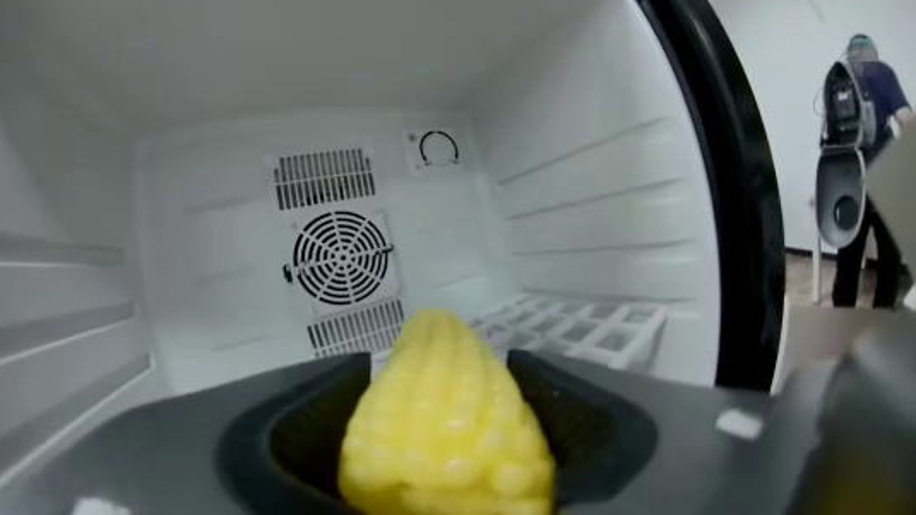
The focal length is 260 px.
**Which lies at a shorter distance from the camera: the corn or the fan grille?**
The corn.

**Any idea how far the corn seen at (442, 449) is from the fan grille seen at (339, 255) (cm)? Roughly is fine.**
18 centimeters.

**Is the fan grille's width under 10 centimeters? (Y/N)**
Y.

